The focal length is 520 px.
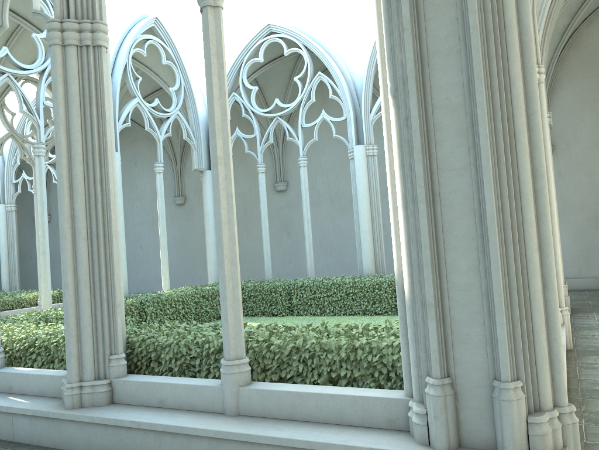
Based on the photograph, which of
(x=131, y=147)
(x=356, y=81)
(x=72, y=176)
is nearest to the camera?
(x=72, y=176)

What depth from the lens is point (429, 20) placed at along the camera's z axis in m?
3.42

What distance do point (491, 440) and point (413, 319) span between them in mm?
872

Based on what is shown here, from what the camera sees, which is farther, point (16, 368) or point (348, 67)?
point (348, 67)

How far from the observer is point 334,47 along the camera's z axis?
14331 mm

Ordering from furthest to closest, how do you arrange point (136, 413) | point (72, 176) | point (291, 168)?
point (291, 168) → point (72, 176) → point (136, 413)

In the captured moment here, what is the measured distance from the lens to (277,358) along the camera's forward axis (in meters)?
4.75

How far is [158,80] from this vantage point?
47.2ft

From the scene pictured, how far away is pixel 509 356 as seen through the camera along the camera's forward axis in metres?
3.12

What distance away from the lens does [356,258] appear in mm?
17298

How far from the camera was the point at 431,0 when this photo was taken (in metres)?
3.41

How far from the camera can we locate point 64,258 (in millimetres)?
4918

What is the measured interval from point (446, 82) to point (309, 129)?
14978mm

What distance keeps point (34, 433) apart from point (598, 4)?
16.0m

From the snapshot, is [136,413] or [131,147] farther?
[131,147]

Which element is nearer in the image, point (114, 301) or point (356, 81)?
point (114, 301)

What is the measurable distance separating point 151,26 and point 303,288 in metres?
7.54

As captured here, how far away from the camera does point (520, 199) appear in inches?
128

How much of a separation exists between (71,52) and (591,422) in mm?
5871

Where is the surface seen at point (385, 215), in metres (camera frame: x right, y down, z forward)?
(2.80, -0.31, 16.86)

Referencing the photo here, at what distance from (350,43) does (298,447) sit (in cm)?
1239

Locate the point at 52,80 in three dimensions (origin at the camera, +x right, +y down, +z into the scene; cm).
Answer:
(-238, -139, 500)

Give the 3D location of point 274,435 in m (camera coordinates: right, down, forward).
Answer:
(-0.18, 1.52, 3.76)
